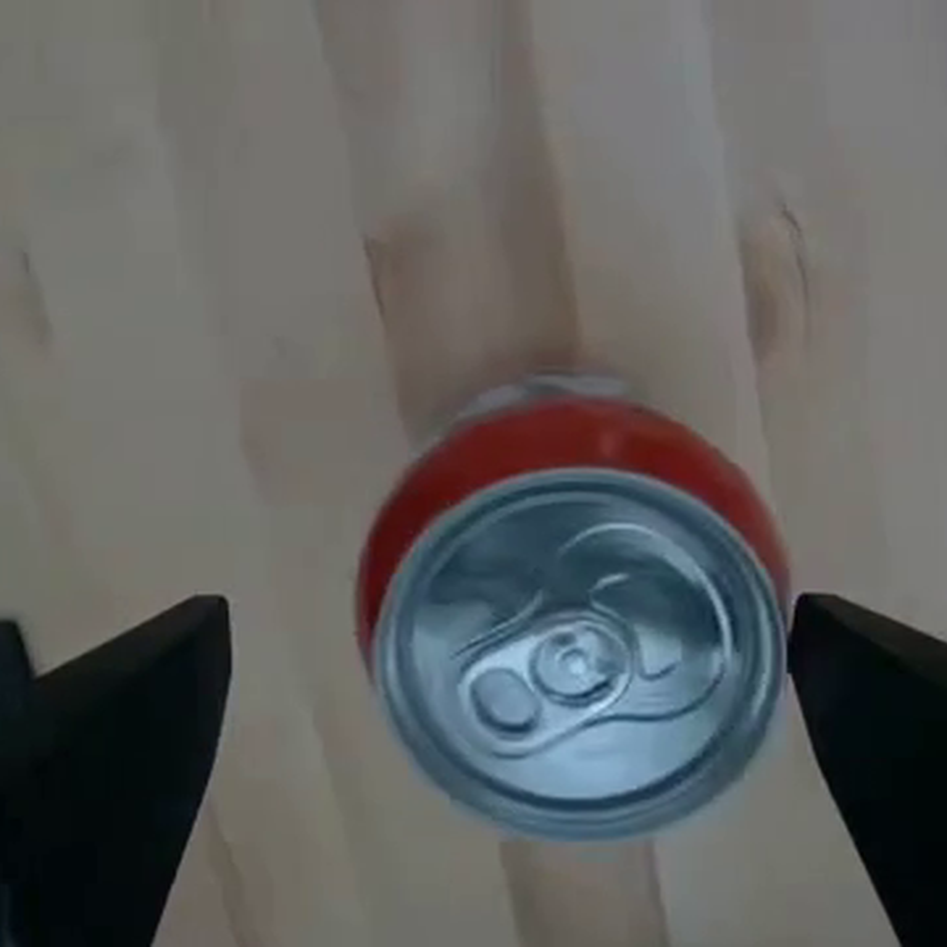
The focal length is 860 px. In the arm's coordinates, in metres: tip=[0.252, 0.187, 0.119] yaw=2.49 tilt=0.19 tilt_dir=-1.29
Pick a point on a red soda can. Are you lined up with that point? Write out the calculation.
Red soda can: at (580, 645)
Spot straight below the gripper: (497, 618)
Gap right in the image ~ 0.012 m
Gap up in the image ~ -0.004 m
Image right, in the arm's axes = (cos(yaw), sin(yaw)) = (cos(2.49), sin(2.49)) = (-0.795, 0.606)
Image up, in the arm's axes = (-sin(yaw), cos(yaw)) = (-0.606, -0.795)
Move = gap right * image right + gap up * image up = 0.012 * (-0.795, 0.606) + (-0.004) * (-0.606, -0.795) = (-0.007, 0.010) m
New position = tip + move = (0.252, 0.187) + (-0.007, 0.010) = (0.245, 0.197) m
Length of the move = sqrt((-0.007)**2 + 0.010**2) = 0.012 m
Lined up (within 0.02 m)? 0.012 < 0.02, so yes
